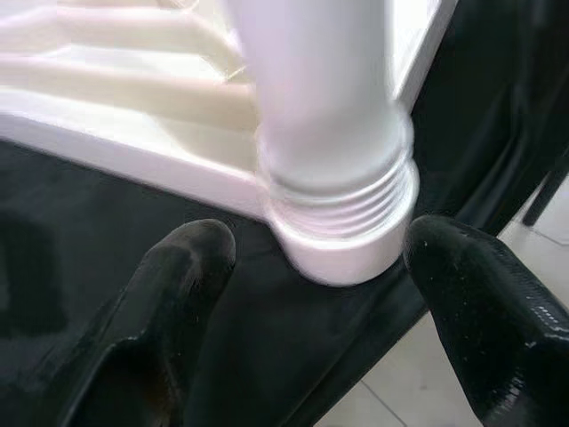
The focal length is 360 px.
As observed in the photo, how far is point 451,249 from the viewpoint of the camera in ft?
0.25

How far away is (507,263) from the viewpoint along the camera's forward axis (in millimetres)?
67

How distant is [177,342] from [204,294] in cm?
1.4

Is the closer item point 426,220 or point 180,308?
point 180,308

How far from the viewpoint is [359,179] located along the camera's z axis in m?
0.10

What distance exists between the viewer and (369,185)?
9.9cm

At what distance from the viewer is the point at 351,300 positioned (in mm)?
132

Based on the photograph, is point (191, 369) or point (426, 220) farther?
point (426, 220)

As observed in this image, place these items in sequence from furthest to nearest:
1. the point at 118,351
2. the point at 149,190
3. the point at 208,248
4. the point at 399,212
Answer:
the point at 149,190 → the point at 399,212 → the point at 208,248 → the point at 118,351

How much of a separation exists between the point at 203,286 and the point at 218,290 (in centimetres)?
1.4

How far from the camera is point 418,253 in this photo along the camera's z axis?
92 mm

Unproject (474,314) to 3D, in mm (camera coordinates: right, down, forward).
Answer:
(36, 20, 69)

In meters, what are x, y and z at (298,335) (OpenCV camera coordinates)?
(0.003, 0.044, 0.129)

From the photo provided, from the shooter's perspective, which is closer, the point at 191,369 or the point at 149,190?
the point at 191,369

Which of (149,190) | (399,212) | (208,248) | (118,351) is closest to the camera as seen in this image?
(118,351)

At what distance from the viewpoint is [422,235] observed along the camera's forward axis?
91 mm

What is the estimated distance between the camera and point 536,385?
5.6cm

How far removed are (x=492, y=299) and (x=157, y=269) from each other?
62 mm

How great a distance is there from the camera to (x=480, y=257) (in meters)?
0.07

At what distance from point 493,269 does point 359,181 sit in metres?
0.04

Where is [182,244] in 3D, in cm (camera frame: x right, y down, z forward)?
(-2.3, 0.7, 7.8)
